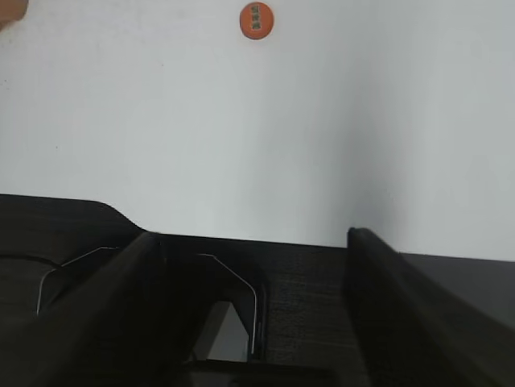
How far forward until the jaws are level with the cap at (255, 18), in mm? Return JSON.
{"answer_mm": 262}
